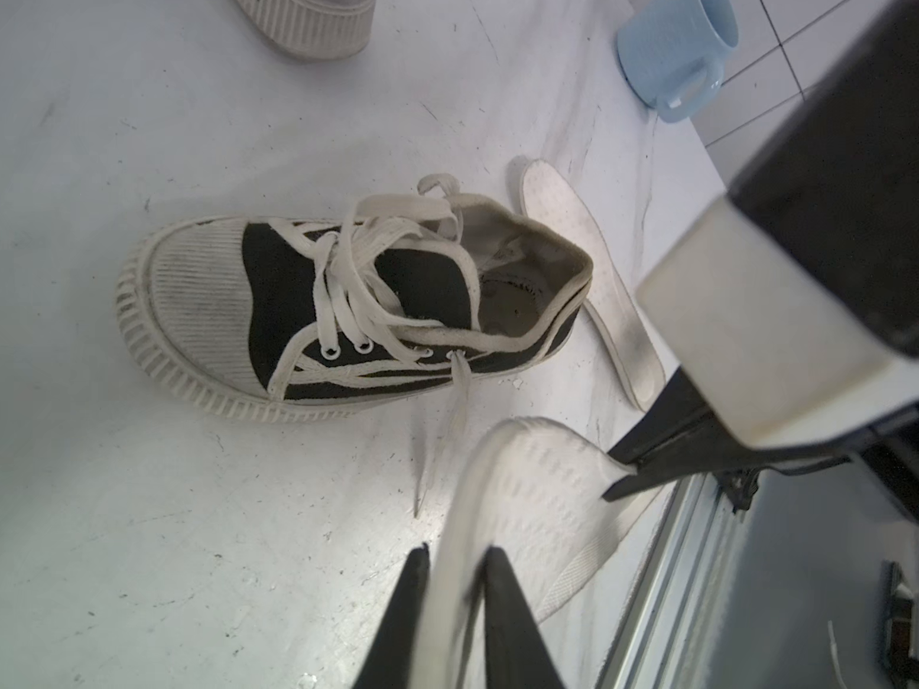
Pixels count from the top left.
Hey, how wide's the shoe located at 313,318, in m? From the image, the width of the shoe located at 313,318 is estimated at 0.087 metres.
